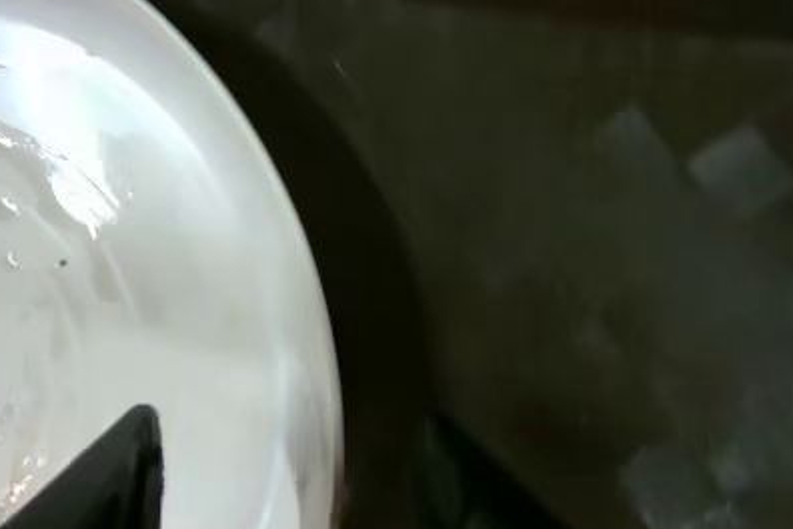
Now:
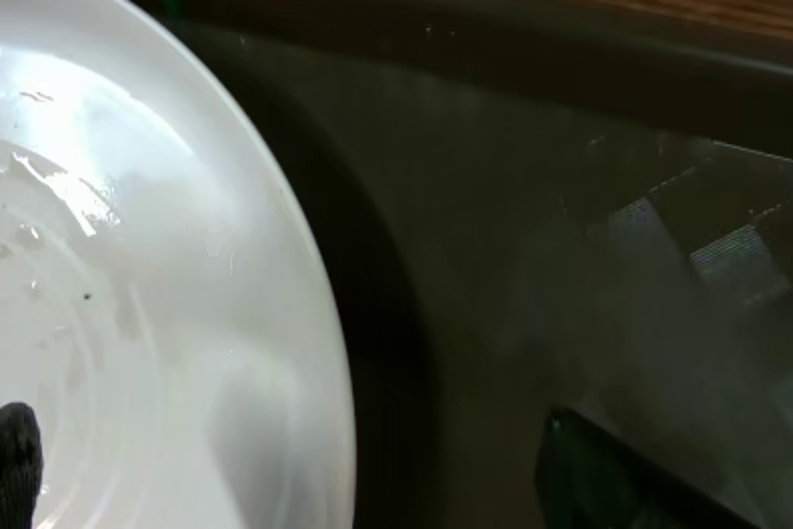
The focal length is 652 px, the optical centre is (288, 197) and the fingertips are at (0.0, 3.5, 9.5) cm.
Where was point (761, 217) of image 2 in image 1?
[760, 113]
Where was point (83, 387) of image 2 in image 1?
[67, 353]
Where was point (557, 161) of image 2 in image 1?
[537, 75]
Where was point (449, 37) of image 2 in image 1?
out of view
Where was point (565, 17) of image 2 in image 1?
out of view
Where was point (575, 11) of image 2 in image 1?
out of view
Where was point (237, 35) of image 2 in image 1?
out of view
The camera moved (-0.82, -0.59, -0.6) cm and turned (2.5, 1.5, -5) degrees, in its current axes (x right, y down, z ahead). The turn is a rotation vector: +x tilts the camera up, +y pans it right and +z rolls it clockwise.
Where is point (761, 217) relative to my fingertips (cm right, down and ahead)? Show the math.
Match in image 1: (760, 113)
Lens distortion: small
Without the rotation = (760, 113) rotated by (-2.5, -1.5, 5) degrees = (737, 183)
Shift in y = 183 - 217 = -34 px
Pixels from centre = 183 - 197 = -14 px
Depth = (focal length · move down - pixels from centre · move ahead) / shift = (652 · (-0.59) - (-14) · (-0.6)) / (-34) = (-384.68 - 8.4) / (-34) = -393.08 / (-34) = 11.6 cm
Right of the camera = (x - centre x) · depth / focal length = (761 - 288) · 11.6 / 652 = 8.4 cm
Down from the camera = (y - centre y) · depth / focal length = (217 - 197) · 11.6 / 652 = 0.4 cm
Offset = (right, down, depth) - fingertips = (8.4, 0.4, 11.6) - (0.0, 3.5, 9.5) = (8.4, -3.1, 2.1) cm
Between the fingers? no
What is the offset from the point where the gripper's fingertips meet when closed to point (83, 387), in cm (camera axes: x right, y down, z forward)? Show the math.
Match in image 1: (67, 353)
Lens distortion: small
Without the rotation = (67, 353) rotated by (-2.5, -1.5, 5) degrees = (31, 364)
Shift in x = 31 - 83 = -52 px
Pixels from centre = 31 - 288 = -257 px
Depth = (focal length · move right - pixels from centre · move ahead) / shift = (652 · (-0.82) - (-257) · (-0.6)) / (-52) = (-534.64 - 154.2) / (-52) = -688.84 / (-52) = 13.2 cm
Right of the camera = (x - centre x) · depth / focal length = (83 - 288) · 13.2 / 652 = -4.2 cm
Down from the camera = (y - centre y) · depth / focal length = (387 - 197) · 13.2 / 652 = 3.8 cm
Offset = (right, down, depth) - fingertips = (-4.2, 3.8, 13.2) - (0.0, 3.5, 9.5) = (-4.2, 0.3, 3.7) cm
Between the fingers? no
